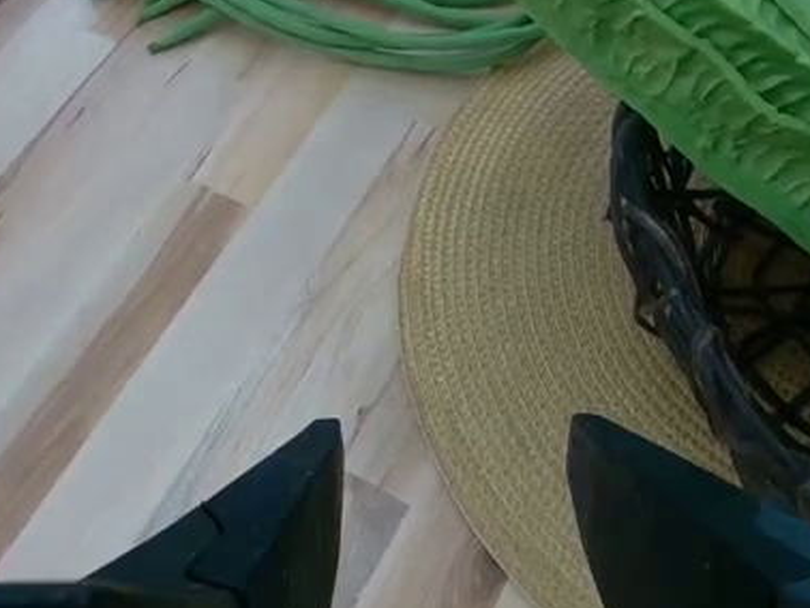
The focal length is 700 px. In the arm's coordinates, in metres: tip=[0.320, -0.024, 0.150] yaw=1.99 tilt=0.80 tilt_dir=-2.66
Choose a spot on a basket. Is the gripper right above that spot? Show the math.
Basket: at (733, 292)
Spot straight below the gripper: (448, 571)
Gap right in the image ≈ 0.122 m
Gap up in the image ≈ 0.106 m
Image right, in the arm's axes = (cos(yaw), sin(yaw)) = (cos(1.99), sin(1.99)) = (-0.407, 0.913)
Image up, in the arm's axes = (-sin(yaw), cos(yaw)) = (-0.913, -0.407)
Move = gap right × image right + gap up × image up = 0.122 × (-0.407, 0.913) + 0.106 × (-0.913, -0.407) = (-0.146, 0.068) m
Goal = tip + move = (0.320, -0.024) + (-0.146, 0.068) = (0.174, 0.044) m
Length of the move = √((-0.146)² + 0.068²) = 0.161 m
Lined up (within 0.02 m)? 0.161 ≥ 0.02, so no
